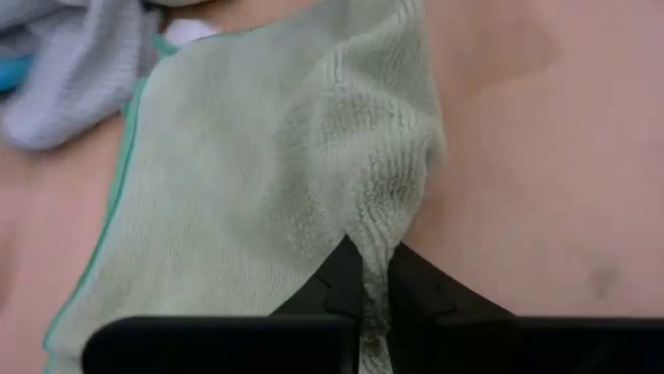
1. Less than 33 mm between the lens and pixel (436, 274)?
no
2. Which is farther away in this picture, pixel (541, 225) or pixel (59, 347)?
pixel (59, 347)
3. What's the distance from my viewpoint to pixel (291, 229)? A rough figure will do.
143 mm
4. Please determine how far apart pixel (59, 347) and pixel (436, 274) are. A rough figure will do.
192 mm
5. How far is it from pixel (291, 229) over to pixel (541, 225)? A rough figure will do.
98 mm
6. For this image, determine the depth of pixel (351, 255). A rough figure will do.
86 mm
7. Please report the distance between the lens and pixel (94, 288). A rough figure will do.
173 mm
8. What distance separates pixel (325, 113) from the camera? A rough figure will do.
118 mm
